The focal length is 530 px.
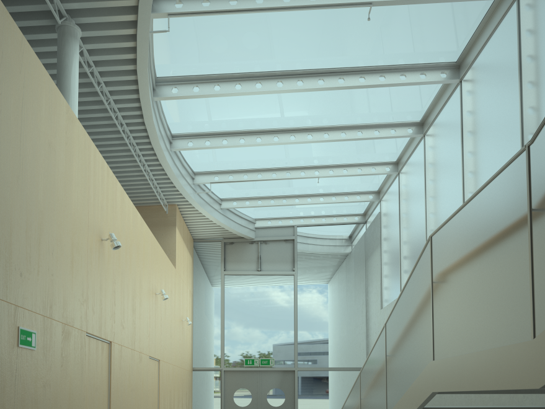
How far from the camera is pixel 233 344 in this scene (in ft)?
45.2

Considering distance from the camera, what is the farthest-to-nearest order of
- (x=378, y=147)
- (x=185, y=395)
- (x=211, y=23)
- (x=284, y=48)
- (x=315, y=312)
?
1. (x=315, y=312)
2. (x=185, y=395)
3. (x=378, y=147)
4. (x=284, y=48)
5. (x=211, y=23)

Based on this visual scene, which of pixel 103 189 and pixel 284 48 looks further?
pixel 284 48

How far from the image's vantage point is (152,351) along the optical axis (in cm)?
851

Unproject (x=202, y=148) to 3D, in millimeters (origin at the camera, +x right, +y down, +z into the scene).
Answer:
(-1236, -929, 10030)

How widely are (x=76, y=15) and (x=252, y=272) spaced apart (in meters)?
9.05

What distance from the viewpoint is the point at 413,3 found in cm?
696

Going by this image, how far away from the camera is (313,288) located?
14.4m

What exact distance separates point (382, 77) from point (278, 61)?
1691 mm

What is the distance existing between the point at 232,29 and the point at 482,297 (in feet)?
17.5

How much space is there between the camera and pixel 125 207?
736cm

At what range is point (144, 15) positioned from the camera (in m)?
6.27

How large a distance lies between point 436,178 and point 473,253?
6.05 metres

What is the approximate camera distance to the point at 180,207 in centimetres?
1227

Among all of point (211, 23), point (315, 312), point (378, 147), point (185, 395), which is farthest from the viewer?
point (315, 312)

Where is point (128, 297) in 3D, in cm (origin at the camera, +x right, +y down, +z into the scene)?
(-197, 123, 716)

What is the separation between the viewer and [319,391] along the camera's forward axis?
13.4m

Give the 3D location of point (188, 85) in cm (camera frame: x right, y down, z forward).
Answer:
(-120, -163, 846)

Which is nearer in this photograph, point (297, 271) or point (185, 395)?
point (185, 395)

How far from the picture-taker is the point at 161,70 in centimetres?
819

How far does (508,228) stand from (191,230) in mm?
11432

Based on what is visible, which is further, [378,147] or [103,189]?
[378,147]

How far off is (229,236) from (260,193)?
2.06m
